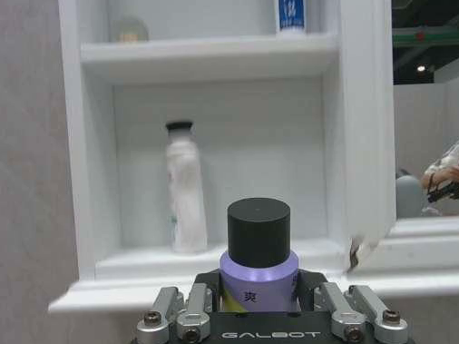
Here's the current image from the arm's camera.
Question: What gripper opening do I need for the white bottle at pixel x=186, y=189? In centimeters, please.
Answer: about 3.6 centimeters

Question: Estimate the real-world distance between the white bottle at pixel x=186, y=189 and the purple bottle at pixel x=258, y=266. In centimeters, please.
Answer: about 22.2 centimeters

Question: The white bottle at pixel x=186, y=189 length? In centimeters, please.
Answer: about 14.5 centimeters

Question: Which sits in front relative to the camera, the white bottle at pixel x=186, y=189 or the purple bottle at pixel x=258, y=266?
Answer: the purple bottle

